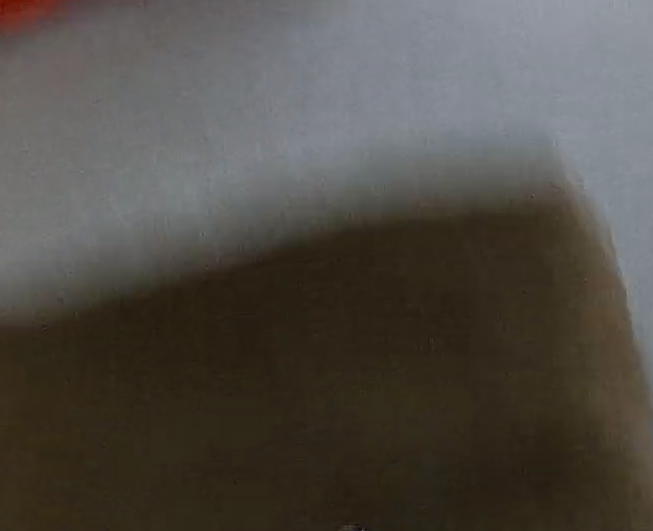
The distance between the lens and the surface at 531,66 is four hundred eighty millimetres.
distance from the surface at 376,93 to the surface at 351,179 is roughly ninety-eight millimetres
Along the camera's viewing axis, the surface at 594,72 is four hundred fifty-six millimetres out.
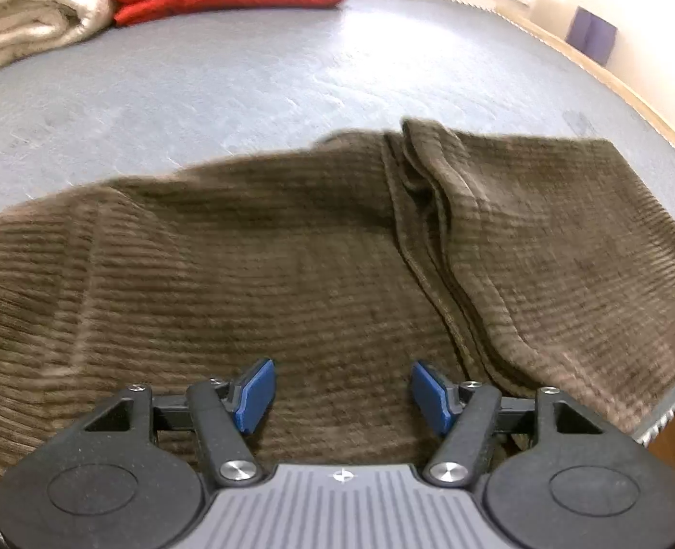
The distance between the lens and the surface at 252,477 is sixty millimetres.
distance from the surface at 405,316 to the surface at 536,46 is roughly one thousand two hundred eighteen millimetres
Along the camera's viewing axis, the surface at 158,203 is one hundred eighty-one millimetres out.
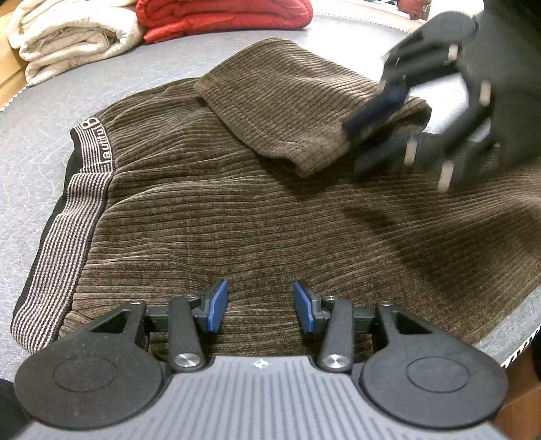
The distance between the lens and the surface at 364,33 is seven hundred seventy-seven millimetres.
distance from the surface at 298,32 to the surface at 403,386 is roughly nine hundred thirty-one millimetres
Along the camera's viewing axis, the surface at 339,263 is one hundred sixty-one millimetres out.
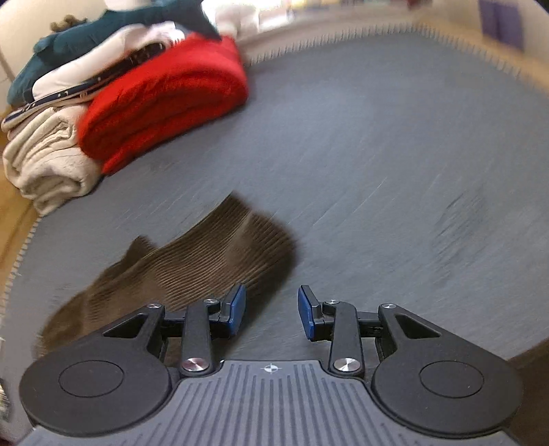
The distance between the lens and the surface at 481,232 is one hundred ninety-nine millimetres.
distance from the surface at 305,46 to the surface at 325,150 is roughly nine hundred thirteen millimetres
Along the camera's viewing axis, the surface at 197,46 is six hundred thirty-four millimetres out.
